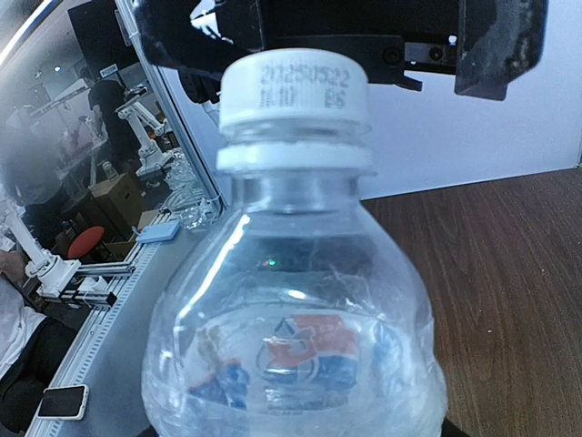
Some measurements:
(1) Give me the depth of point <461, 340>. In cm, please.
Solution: That's 36.3cm.
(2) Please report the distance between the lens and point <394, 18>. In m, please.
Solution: The camera is 0.096m from point <394, 18>.
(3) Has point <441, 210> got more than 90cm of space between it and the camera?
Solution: no
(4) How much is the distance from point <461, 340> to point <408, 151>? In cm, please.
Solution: Estimated: 42.5cm.
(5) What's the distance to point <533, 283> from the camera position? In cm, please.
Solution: Somewhere near 37.7cm.
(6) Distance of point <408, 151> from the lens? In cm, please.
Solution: The camera is 64.7cm from point <408, 151>.
